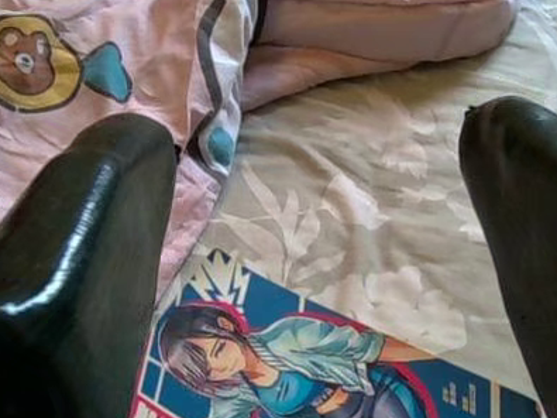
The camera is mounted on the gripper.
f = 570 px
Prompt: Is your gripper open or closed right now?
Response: It's open.

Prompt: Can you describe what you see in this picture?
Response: A comic book with an illustrated dark-haired person on its cover lies on a pale floral sheet, beside pink fabric with a cartoon bear print, with two dark gripper fingers in the foreground.

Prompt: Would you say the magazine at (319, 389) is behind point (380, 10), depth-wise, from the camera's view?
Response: No.

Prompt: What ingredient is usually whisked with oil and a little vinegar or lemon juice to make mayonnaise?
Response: Egg yolk

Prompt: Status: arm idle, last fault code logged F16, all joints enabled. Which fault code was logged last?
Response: F16

